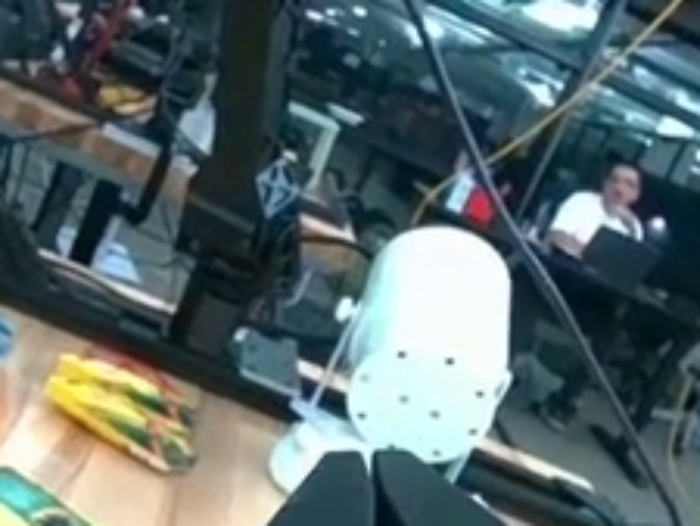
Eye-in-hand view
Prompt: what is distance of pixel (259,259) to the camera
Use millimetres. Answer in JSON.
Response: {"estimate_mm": 748}

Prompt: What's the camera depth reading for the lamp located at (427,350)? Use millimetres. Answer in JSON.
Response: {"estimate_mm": 623}

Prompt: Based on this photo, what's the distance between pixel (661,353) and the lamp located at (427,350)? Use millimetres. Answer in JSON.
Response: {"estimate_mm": 3780}

